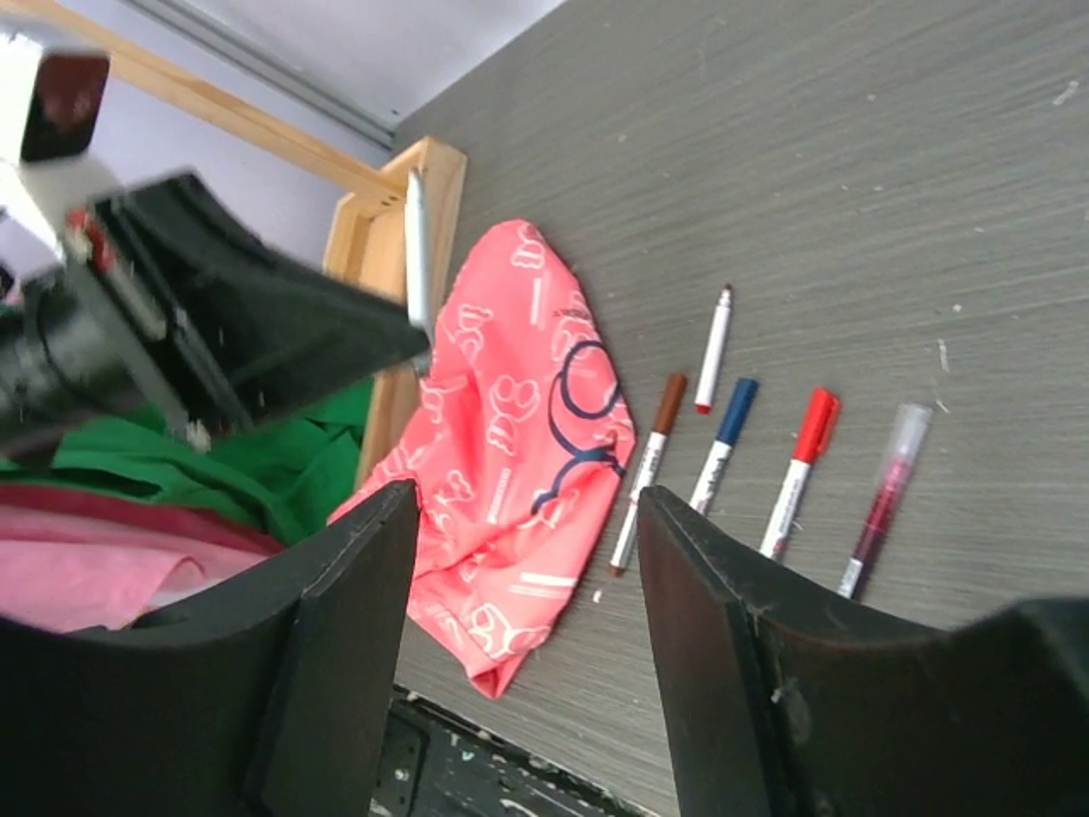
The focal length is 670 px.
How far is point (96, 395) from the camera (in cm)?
27.2
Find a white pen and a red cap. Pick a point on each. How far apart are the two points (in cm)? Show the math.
White pen: at (720, 324), depth ≈ 43.2 cm
Red cap: at (819, 424), depth ≈ 36.3 cm
Gap across the image ≈ 7.3 cm
Depth gap = 43.2 − 36.3 = 6.9 cm
Total distance = √(gap across the image² + depth gap²) = √(7.3² + 6.9²) = 10.0 cm
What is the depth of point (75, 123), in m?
0.249
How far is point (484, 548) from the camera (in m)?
0.511
